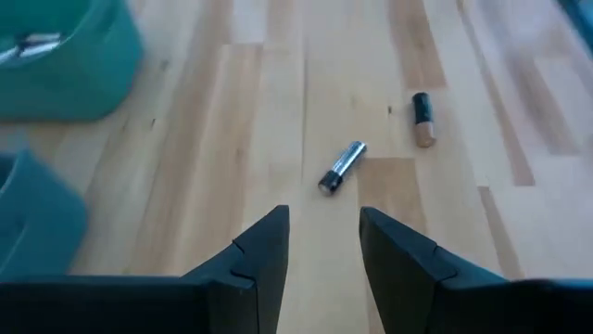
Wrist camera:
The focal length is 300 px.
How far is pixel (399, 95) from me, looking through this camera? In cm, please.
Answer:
27.4 cm.
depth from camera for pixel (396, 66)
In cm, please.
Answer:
29.2 cm.
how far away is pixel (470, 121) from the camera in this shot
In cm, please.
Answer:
25.5 cm.
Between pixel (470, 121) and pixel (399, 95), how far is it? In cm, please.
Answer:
6.3 cm.
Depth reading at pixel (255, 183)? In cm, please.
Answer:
23.7 cm.
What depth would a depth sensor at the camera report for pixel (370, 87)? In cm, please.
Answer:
28.0 cm.
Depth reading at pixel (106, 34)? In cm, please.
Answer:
24.3 cm.
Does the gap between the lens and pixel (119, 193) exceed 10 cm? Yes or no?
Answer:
Yes.
